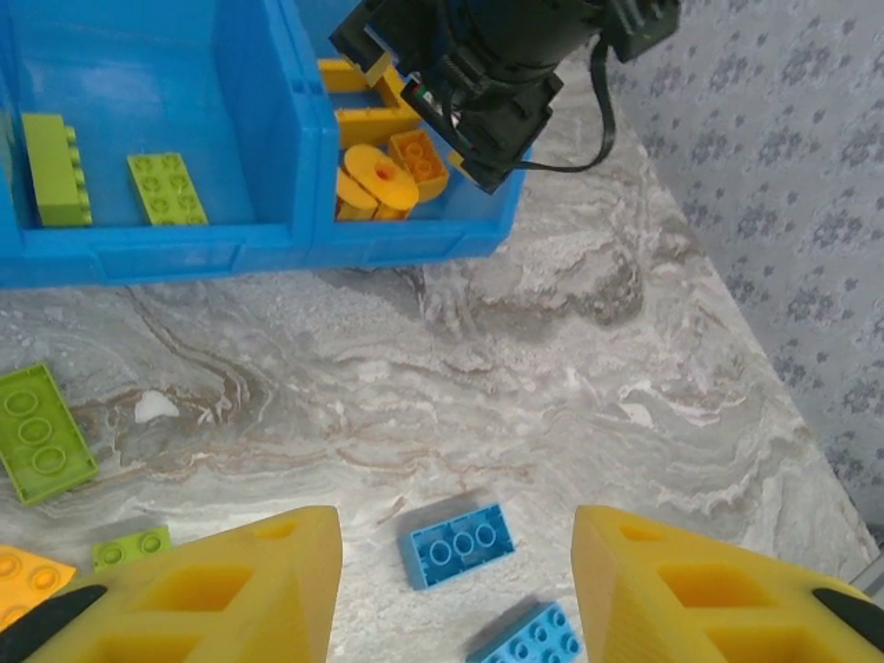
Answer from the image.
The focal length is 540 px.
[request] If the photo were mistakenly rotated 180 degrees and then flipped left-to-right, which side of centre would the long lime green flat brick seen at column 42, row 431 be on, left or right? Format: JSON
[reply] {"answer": "left"}
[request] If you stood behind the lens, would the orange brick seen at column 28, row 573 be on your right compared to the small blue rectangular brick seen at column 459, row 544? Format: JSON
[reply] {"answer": "no"}
